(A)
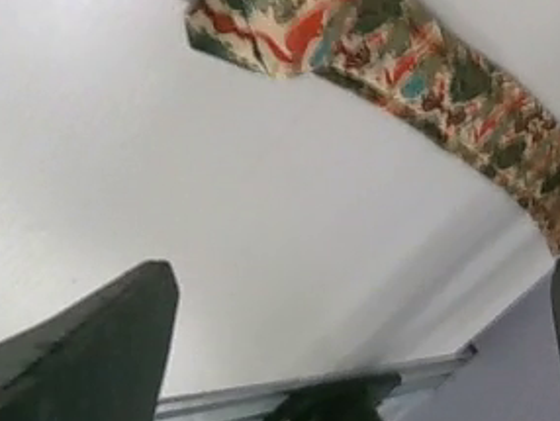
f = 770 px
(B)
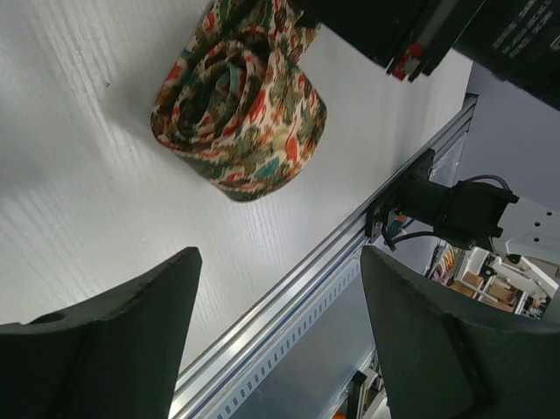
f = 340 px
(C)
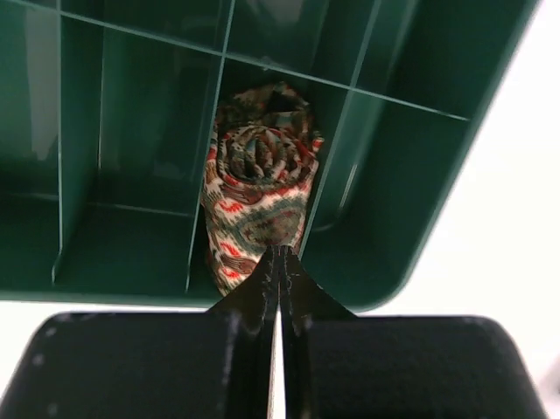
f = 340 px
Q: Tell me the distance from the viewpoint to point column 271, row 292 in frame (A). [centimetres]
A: 43.9
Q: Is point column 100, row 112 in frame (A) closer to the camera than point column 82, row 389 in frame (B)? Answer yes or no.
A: No.
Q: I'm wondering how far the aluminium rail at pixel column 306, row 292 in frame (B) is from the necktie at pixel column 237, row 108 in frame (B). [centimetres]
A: 30.0
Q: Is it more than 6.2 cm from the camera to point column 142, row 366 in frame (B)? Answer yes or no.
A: Yes.
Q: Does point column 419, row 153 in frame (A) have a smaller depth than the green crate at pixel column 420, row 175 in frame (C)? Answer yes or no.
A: No.
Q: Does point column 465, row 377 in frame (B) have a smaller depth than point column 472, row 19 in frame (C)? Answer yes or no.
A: Yes.
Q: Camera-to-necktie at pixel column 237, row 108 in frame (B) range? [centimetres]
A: 17.1
